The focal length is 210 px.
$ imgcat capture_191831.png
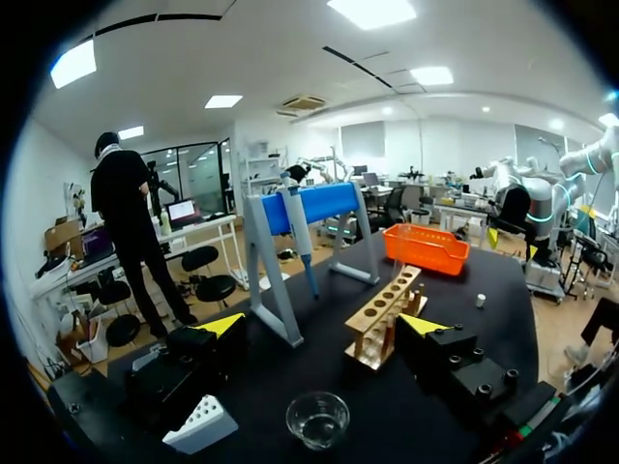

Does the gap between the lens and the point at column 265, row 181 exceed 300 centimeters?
Yes
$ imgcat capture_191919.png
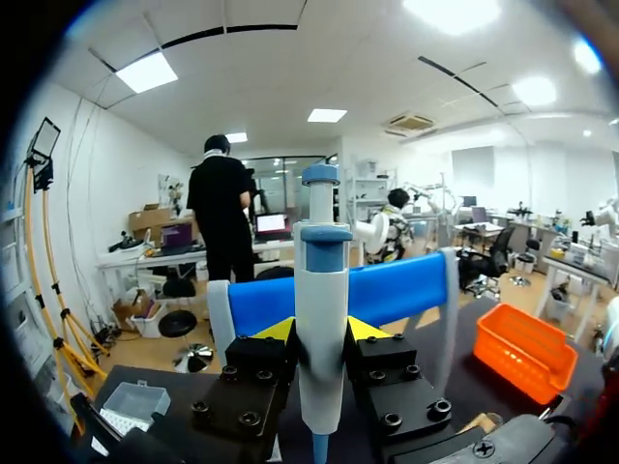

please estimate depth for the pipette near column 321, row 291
9 centimeters
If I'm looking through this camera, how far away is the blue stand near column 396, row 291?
22 centimeters
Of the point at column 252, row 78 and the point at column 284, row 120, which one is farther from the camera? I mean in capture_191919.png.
The point at column 284, row 120
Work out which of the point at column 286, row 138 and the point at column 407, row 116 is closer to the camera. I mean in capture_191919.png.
The point at column 407, row 116
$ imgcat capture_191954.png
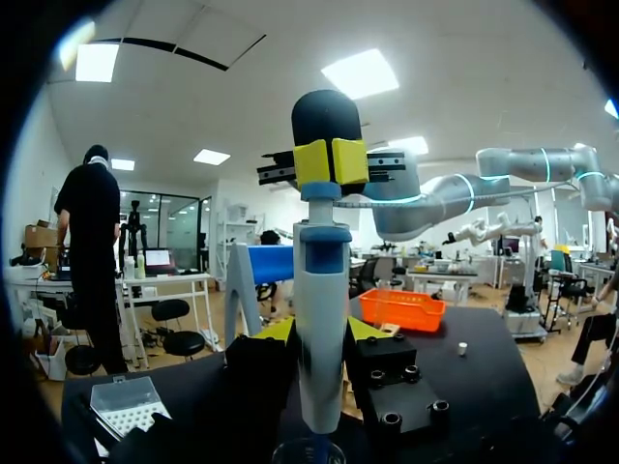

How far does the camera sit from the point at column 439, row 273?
168 centimeters
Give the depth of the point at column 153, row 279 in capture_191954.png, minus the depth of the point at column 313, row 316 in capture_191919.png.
109 centimeters
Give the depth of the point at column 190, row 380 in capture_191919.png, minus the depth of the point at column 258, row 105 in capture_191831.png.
-306 centimeters
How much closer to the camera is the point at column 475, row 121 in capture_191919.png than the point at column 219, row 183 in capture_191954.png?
199 centimeters
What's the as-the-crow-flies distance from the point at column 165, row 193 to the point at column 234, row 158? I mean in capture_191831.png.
217 centimeters
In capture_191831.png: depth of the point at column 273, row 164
481 centimeters
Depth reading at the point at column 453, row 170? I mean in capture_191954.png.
337 centimeters
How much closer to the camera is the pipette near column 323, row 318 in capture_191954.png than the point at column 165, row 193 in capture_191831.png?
416 centimeters
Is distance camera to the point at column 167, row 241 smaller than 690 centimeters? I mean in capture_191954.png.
Yes
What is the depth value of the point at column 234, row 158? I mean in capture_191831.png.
438 centimeters
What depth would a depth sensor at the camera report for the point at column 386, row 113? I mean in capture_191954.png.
210 centimeters
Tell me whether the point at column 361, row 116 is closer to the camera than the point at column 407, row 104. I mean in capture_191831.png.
No
